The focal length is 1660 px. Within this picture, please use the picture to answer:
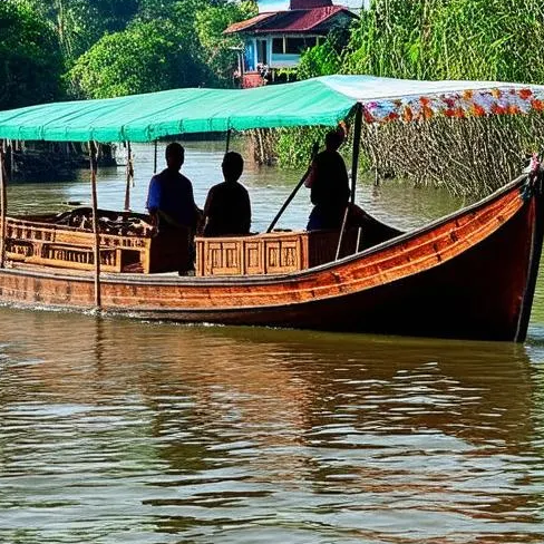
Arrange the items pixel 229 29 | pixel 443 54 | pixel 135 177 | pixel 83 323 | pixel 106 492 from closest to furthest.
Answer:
pixel 106 492
pixel 83 323
pixel 443 54
pixel 135 177
pixel 229 29

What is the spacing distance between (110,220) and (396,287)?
12.9 ft

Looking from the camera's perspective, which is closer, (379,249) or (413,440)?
(413,440)

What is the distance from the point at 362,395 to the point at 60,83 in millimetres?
35255

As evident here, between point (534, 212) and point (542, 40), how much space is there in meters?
7.98

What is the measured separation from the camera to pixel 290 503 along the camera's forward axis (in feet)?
26.0

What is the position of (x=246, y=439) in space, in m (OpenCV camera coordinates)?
(-0.14, 0.94, 9.44)

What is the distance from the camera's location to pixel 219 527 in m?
7.47

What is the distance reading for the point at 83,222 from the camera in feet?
49.4

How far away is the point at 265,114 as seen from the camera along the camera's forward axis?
1241 cm

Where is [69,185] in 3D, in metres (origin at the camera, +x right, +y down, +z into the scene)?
(-4.61, -1.97, 37.86)

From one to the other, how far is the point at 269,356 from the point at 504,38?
813cm

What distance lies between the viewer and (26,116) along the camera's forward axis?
598 inches

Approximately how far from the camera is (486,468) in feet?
28.4

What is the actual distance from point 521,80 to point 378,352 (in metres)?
7.84

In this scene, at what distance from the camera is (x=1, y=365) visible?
481 inches

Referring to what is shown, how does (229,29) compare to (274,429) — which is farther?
(229,29)

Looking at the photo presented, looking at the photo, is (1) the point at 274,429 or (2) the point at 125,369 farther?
(2) the point at 125,369

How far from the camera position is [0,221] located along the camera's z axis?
602 inches

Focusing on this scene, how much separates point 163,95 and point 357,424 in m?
5.42

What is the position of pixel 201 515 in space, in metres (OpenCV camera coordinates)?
(-0.32, 1.11, 7.70)

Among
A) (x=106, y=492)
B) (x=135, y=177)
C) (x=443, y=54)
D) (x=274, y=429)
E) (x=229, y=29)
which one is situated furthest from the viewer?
(x=229, y=29)

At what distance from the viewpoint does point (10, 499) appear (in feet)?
26.3
